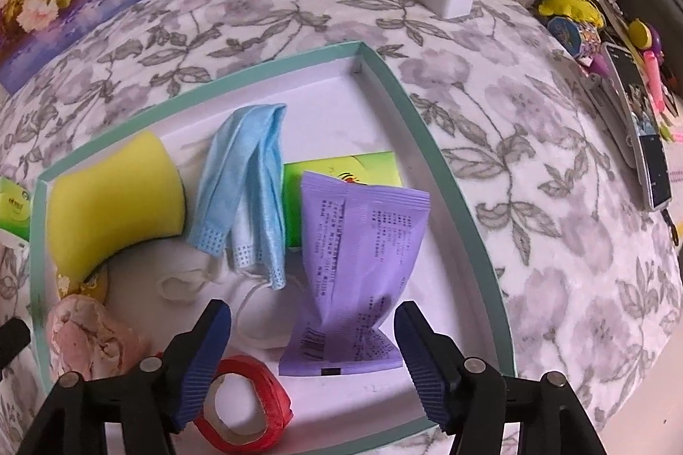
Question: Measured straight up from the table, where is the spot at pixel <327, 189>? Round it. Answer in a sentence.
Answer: It's 4 cm up.

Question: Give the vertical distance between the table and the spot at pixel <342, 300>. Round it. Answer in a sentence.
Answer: It's 4 cm up.

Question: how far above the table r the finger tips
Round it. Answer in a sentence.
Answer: The tips are 3 cm up.

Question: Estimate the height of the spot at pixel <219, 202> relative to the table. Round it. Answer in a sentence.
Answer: It's 5 cm up.

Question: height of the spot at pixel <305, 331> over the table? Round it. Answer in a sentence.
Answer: Its height is 3 cm.

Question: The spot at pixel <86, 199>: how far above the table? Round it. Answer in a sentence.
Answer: It's 4 cm up.

